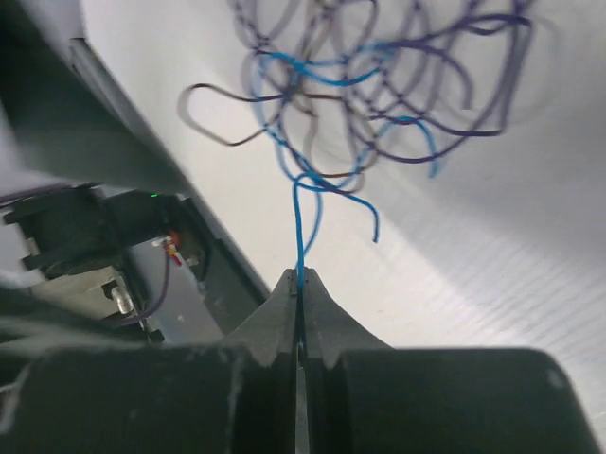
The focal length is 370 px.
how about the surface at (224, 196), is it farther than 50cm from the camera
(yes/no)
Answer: no
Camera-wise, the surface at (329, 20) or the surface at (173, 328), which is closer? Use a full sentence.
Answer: Of the surface at (329, 20) and the surface at (173, 328), the one in front from the camera's view is the surface at (329, 20).
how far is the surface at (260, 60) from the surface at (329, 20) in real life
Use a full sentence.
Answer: From the surface at (329, 20) to the surface at (260, 60) it is 6.2cm.
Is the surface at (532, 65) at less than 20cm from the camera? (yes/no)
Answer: yes
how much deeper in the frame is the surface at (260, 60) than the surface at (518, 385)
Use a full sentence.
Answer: The surface at (260, 60) is farther from the camera than the surface at (518, 385) by 19.2cm.
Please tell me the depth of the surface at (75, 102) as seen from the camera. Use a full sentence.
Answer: Relative to the camera, the surface at (75, 102) sits at a depth of 15.2cm.
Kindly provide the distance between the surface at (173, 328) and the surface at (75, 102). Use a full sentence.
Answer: Measured point to point, the surface at (173, 328) and the surface at (75, 102) are 60.2cm apart.
